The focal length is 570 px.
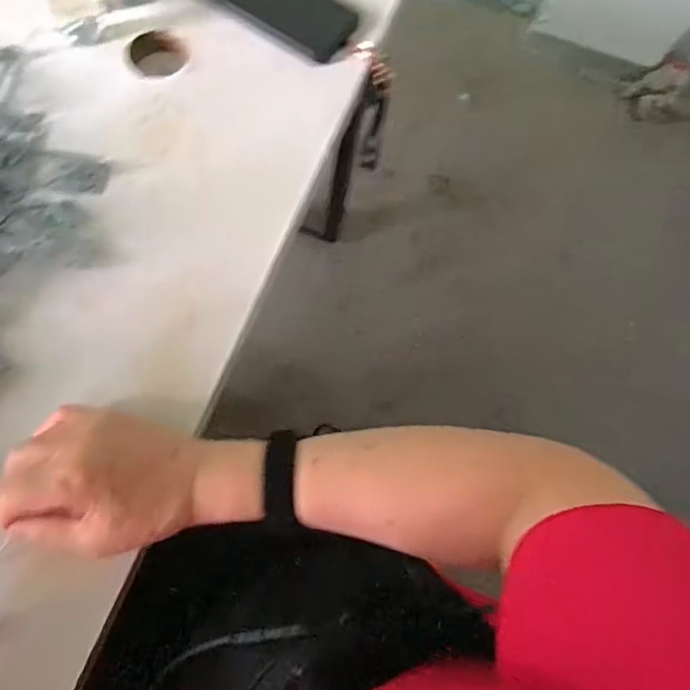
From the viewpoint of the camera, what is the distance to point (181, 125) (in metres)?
0.50

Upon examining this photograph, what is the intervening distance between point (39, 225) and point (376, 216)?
0.89 metres

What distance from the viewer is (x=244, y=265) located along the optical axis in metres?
0.46

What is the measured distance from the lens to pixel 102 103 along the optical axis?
1.633 feet

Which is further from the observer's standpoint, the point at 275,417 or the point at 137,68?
the point at 275,417

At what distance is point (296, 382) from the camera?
3.831ft

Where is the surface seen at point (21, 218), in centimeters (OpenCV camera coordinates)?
(-26.8, -10.5, 44.5)

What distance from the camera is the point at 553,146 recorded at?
1.59 metres

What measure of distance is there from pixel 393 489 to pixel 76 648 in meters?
0.23

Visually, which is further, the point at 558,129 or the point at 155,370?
the point at 558,129

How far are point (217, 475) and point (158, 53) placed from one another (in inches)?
16.11

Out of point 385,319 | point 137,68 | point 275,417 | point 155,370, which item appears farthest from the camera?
point 385,319

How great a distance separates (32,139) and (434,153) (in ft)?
4.23

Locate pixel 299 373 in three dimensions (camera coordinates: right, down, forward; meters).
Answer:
(-0.095, 0.057, 1.165)

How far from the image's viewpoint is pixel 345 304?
130.1 cm

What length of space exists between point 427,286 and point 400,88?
573 mm

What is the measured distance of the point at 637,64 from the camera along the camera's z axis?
1417 millimetres

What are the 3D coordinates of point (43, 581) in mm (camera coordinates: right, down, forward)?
(-201, 157, 366)

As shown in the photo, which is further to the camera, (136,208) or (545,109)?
(545,109)

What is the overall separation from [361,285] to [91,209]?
2.859 feet

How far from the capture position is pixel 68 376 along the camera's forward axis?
427 mm

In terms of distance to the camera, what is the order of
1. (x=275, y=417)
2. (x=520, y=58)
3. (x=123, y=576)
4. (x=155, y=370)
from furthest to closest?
(x=520, y=58), (x=275, y=417), (x=155, y=370), (x=123, y=576)

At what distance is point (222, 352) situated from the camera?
450 millimetres
